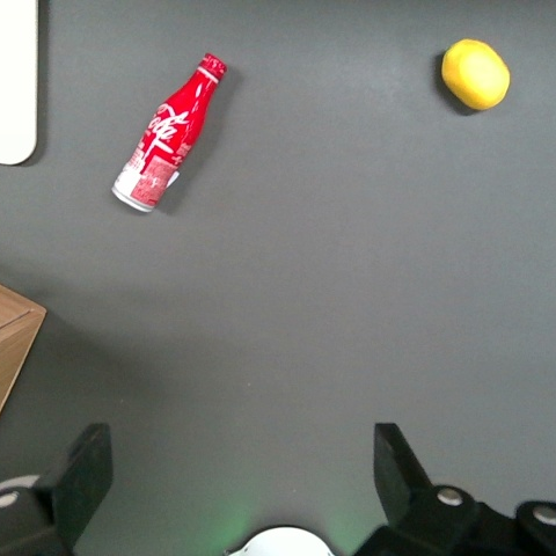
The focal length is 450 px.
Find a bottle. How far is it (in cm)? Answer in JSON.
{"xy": [172, 133], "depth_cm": 47.9}
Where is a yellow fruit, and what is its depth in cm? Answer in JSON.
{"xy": [475, 72], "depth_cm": 47.4}
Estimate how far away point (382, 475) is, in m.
0.127
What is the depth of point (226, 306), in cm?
58.5
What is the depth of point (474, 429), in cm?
62.9
